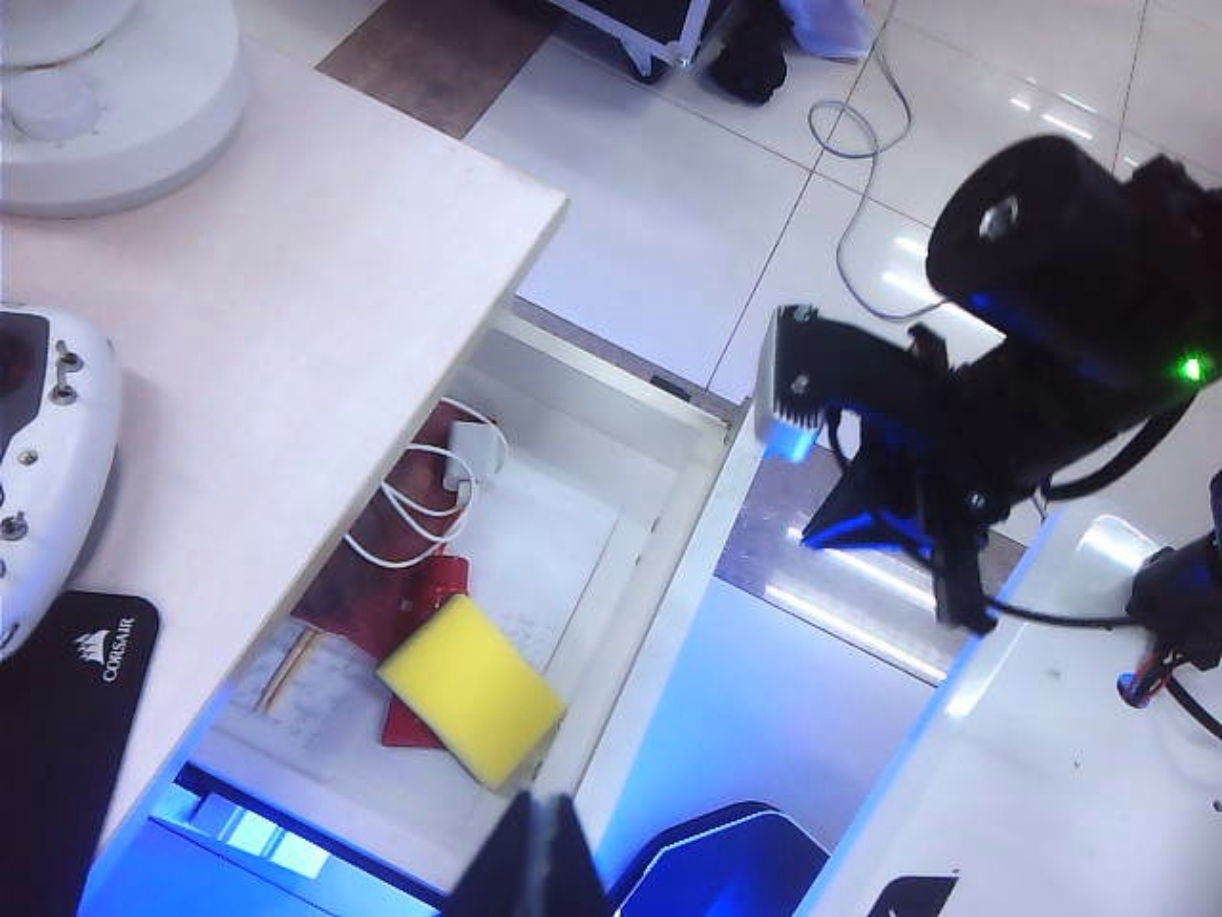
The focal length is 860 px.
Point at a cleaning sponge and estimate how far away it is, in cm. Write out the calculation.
Position in the image: (461, 673)
Edges: (418, 631), (531, 748)
Apparent span = sqrt((531 - 418)**2 + (748 - 631)**2) = 163 px
Real span ~ 10.2 cm
Distance from the camera = focal length * real span / apparent span = 860 * 10.2 / 163 = 53.8 cm
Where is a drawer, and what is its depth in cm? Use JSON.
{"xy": [600, 535], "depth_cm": 65.3}
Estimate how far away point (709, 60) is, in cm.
189.9
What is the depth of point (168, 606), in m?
0.410
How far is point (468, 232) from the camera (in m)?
0.551
